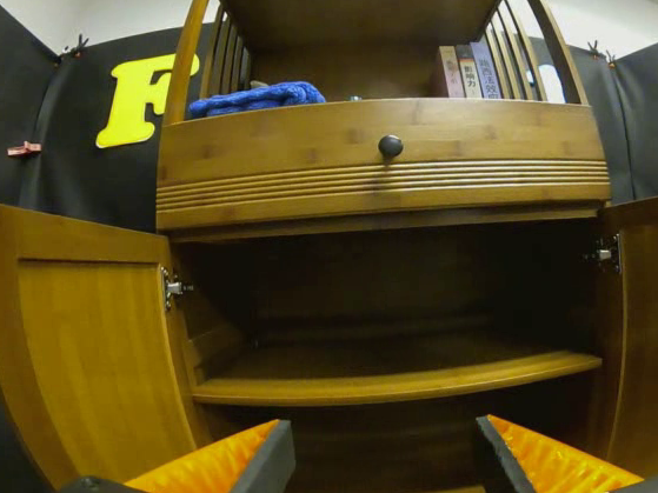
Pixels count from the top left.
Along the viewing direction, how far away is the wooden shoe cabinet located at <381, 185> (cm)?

40.0 centimetres

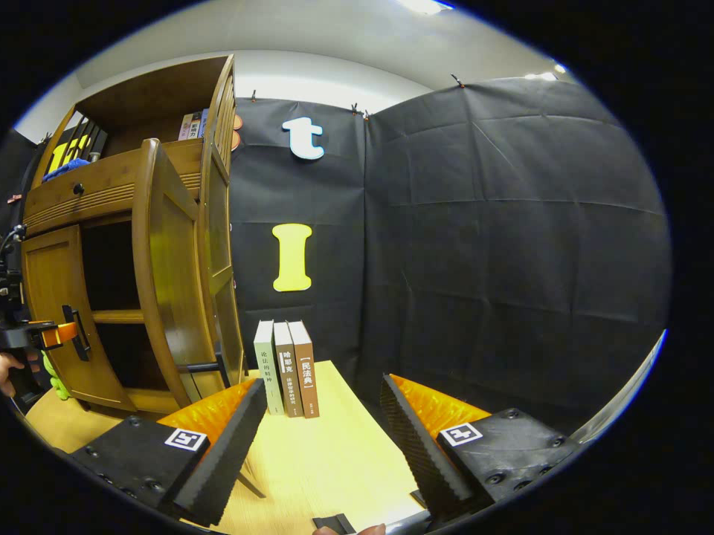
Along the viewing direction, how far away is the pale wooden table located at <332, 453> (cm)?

17.4 centimetres

